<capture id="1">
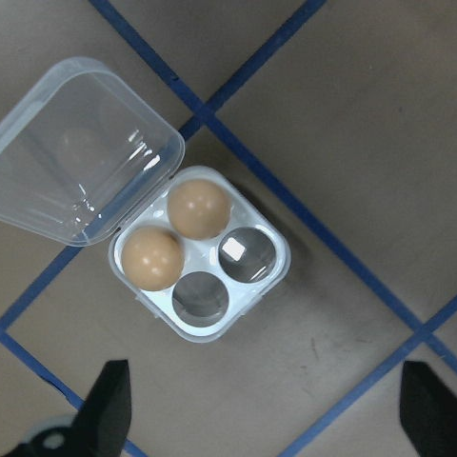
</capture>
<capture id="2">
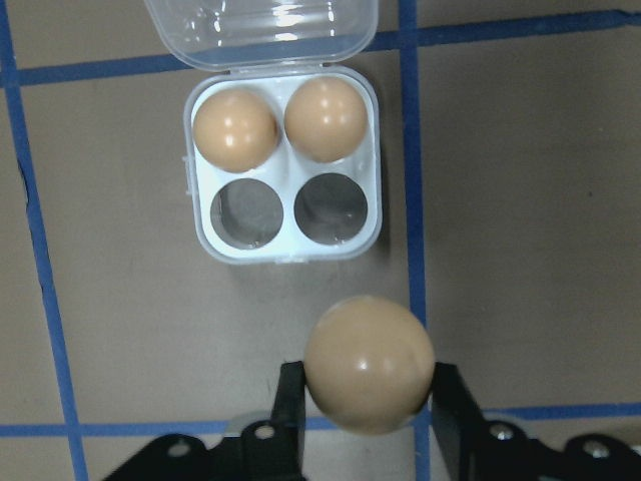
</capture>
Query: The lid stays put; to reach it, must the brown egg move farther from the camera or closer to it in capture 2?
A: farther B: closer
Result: A: farther
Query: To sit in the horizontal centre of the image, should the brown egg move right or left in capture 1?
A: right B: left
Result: A: right
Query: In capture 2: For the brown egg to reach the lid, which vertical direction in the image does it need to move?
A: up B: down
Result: A: up
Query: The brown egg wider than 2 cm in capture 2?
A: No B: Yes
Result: B: Yes
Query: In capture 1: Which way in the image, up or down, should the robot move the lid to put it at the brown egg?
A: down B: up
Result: A: down
